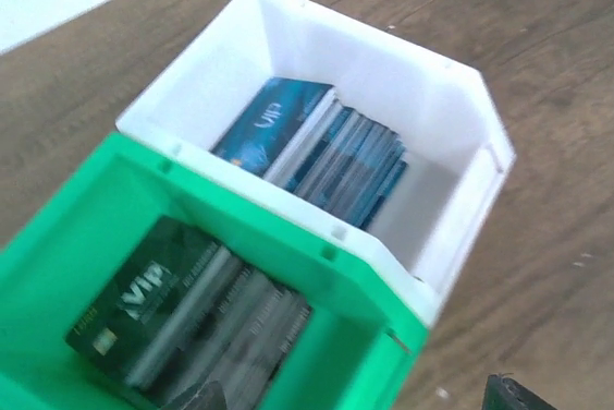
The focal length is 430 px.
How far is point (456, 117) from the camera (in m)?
0.243
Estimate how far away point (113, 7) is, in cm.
34.0
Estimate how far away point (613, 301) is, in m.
0.259
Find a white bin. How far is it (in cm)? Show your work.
Pixel: (272, 33)
Opposite edges: (197, 37), (484, 218)
Apparent size = sqrt((484 - 197)**2 + (218 - 37)**2) = 339 px
True size ~ 18.8 cm
Depth = focal length * true size / apparent size = 430 * 18.8 / 339 = 23.8 cm
